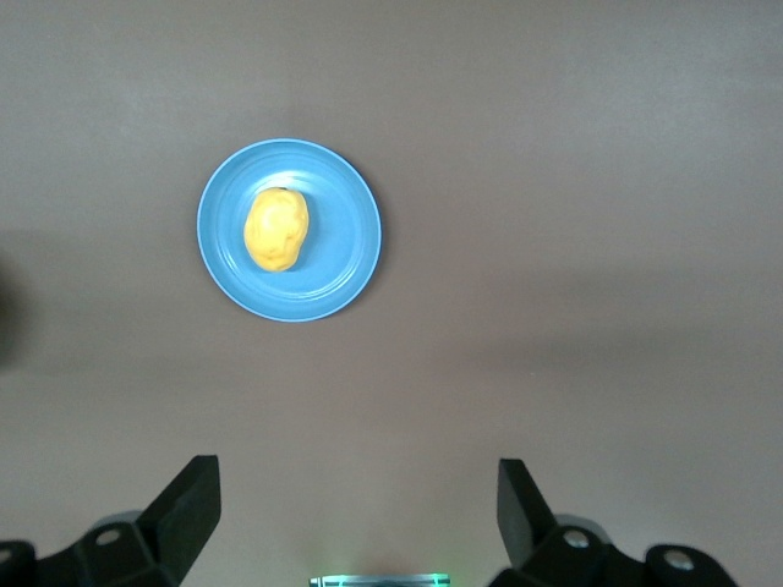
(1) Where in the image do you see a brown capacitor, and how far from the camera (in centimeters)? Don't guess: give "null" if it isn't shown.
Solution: null
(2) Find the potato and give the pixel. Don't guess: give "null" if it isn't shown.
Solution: column 278, row 228
